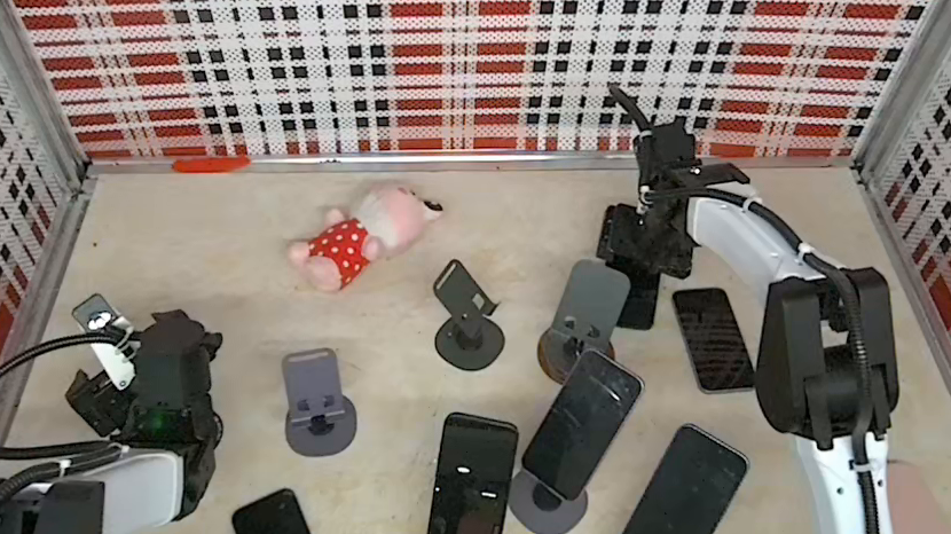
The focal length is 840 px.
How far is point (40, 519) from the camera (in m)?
0.48
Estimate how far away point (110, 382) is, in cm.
81.3
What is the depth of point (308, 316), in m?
1.07
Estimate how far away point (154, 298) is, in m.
1.09
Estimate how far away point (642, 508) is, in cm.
81.1
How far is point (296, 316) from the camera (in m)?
1.09
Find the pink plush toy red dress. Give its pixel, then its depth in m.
(340, 250), 1.050 m
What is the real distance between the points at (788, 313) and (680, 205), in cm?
20.9
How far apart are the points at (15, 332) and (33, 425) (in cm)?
18.9
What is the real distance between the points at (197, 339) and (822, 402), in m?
0.52
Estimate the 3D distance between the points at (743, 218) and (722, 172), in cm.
9.6
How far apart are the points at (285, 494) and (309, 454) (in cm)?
5.3
